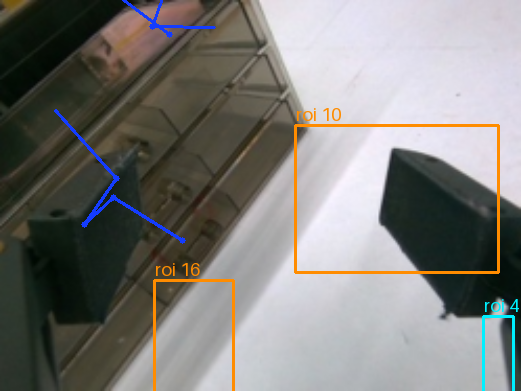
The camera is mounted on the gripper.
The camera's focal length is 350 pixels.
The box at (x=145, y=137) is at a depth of 16.5 centimeters.
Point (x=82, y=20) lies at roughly 162.6 centimeters from the camera.
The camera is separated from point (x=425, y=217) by 9.2 centimeters.
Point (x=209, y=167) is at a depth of 19.7 centimeters.
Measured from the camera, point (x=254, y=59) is 20.2 centimeters away.
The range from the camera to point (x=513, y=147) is 18.4 centimeters.
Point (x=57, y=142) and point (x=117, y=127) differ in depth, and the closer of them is point (x=117, y=127).
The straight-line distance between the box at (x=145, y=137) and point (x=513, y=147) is 18.4 centimeters.
